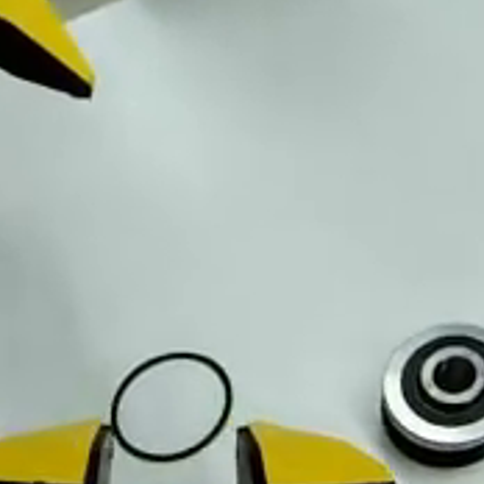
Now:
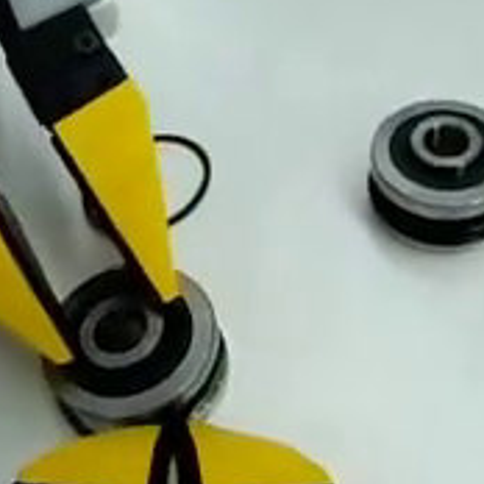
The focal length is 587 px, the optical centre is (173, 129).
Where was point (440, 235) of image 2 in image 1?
[452, 460]
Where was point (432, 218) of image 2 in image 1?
[444, 450]
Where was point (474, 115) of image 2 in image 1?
[478, 338]
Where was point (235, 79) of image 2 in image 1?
[245, 285]
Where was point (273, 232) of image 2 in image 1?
hidden
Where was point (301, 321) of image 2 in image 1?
out of view
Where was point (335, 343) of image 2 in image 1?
out of view
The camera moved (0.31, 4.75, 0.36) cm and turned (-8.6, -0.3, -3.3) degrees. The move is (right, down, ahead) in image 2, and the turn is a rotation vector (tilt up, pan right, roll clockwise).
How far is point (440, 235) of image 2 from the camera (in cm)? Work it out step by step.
In image 1: (452, 460)
Lens distortion: too large to triangulate
Depth ≈ 13.9 cm
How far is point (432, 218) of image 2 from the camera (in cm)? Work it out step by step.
In image 1: (444, 450)
Lens distortion: too large to triangulate
Depth ≈ 13.6 cm
